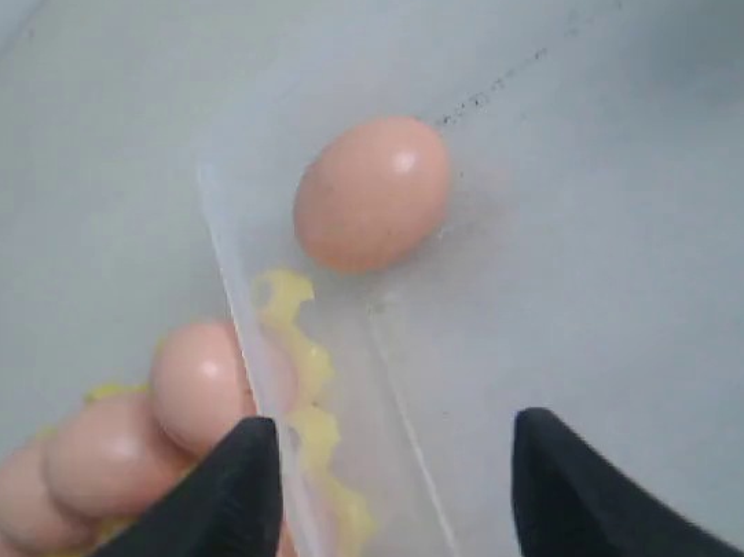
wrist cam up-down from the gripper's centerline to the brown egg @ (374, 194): 0.03 meters up
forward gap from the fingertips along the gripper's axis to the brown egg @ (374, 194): 0.09 meters
